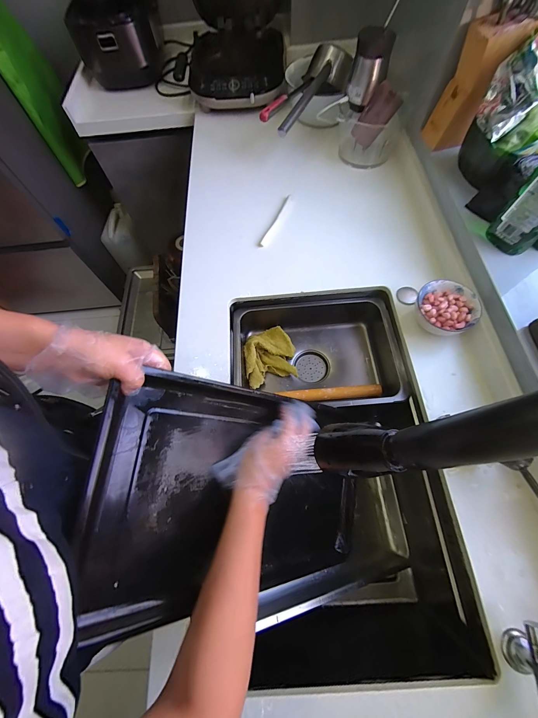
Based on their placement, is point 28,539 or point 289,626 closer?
point 28,539

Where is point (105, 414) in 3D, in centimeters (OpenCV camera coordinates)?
(-17.7, 6.0, 30.3)

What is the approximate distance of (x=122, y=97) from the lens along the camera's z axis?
3.309 feet

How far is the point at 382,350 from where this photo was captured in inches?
26.10

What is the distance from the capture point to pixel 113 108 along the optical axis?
97.9cm

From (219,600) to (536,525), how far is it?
476 mm

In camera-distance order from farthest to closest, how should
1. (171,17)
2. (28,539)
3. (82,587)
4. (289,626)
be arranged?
(171,17) → (289,626) → (82,587) → (28,539)

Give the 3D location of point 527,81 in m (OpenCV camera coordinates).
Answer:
(0.437, -0.469, 0.473)

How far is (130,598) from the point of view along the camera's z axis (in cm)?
30.3

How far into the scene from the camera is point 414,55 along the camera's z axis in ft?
2.699

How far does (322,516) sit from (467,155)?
0.784 meters

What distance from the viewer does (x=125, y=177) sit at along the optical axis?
1.324 m

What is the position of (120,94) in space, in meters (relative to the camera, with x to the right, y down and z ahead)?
(-0.533, -0.953, 1.007)

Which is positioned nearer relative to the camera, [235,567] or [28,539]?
[28,539]

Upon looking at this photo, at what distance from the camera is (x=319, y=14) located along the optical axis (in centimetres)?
86.2

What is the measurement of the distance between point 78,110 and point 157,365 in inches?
45.56

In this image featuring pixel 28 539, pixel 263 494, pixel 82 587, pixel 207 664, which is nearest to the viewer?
pixel 28 539

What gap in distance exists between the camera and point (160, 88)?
3.195 feet

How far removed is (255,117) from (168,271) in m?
0.625

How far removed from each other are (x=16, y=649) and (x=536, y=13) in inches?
40.08

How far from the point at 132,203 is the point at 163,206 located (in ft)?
0.575

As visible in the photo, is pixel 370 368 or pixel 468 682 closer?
pixel 468 682

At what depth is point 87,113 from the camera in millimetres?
944
